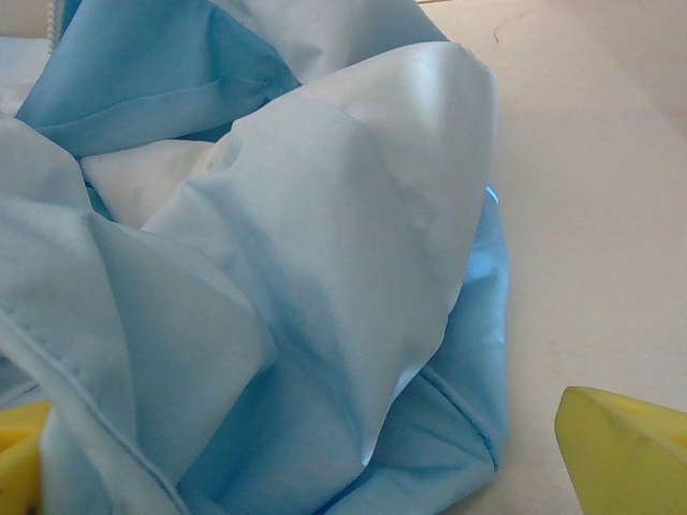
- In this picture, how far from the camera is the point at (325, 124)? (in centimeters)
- approx. 12 cm
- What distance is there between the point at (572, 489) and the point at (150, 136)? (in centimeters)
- approx. 24 cm
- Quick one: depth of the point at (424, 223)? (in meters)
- approx. 0.13 m
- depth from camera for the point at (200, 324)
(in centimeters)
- approx. 10 cm
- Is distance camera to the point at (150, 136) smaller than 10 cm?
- no
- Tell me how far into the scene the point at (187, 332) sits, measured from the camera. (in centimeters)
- approx. 9 cm
